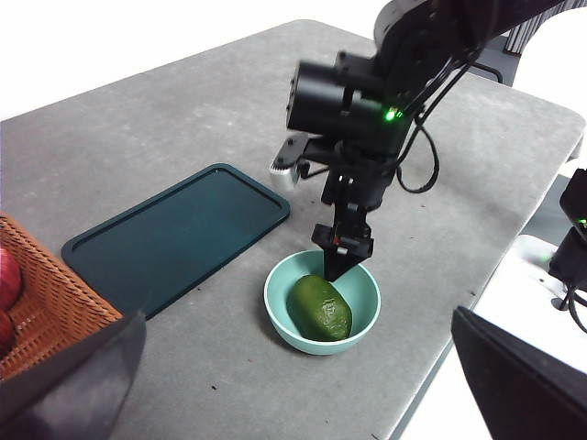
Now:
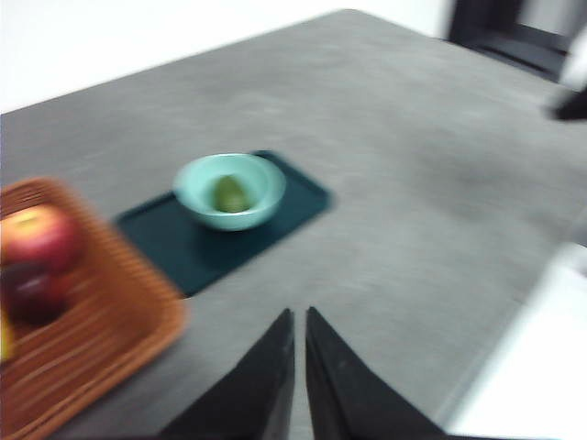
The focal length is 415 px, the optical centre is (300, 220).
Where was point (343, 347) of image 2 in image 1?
on the gripper
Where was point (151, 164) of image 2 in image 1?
[103, 185]
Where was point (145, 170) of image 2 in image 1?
[96, 192]
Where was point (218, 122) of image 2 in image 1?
[173, 138]
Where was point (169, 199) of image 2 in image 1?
[118, 222]
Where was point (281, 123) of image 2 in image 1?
[237, 136]
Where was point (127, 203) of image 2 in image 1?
[77, 226]
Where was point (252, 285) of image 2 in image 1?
[209, 304]
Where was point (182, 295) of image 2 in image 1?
hidden
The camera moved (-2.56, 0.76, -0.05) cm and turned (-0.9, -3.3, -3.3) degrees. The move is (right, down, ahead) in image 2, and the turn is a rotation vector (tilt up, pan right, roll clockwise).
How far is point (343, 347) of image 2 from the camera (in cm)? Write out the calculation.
Same point in image 1: it moves with the camera, so can't triangulate
Estimated depth ≈ 9.7 cm
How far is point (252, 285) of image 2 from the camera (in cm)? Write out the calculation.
Same point in image 1: (209, 304)
Lens distortion: small
With the camera's turn undone = (209, 304) rotated by (0.9, 3.3, 3.3) degrees = (230, 292)
Disparity in x = 230 - 252 = -22 px
Pixels from centre = 230 - 300 = -70 px
Depth = (focal length × move right - pixels from centre × move ahead) / disparity = (415 × (-2.56) - (-70) × (-0.05)) / (-22) = (-1062.4 - 3.5) / (-22) = -1065.9 / (-22) = 48.5 cm
